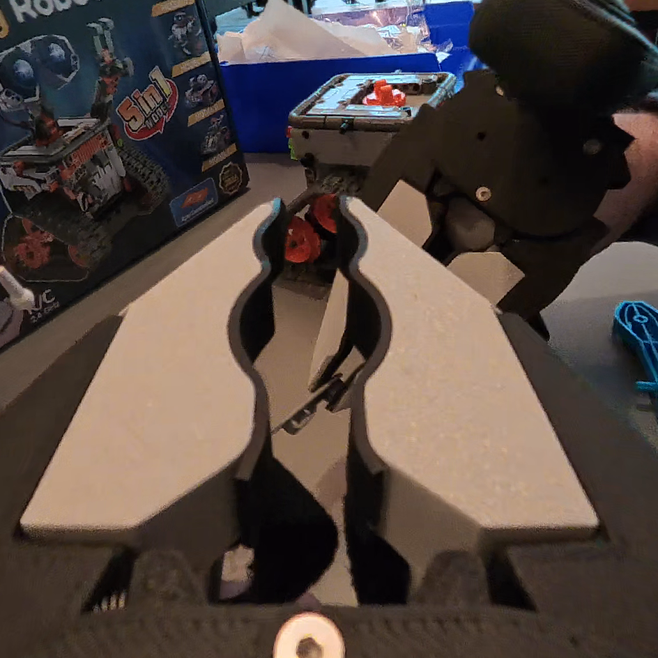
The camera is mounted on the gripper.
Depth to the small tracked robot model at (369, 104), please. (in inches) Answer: 14.2 inches
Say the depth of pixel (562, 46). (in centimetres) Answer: 13.2 centimetres
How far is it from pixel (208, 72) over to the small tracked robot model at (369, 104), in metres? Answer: 0.183 metres
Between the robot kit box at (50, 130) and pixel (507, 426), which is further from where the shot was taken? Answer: the robot kit box at (50, 130)
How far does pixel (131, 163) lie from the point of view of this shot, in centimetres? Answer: 42.9 centimetres
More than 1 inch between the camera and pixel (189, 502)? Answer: yes
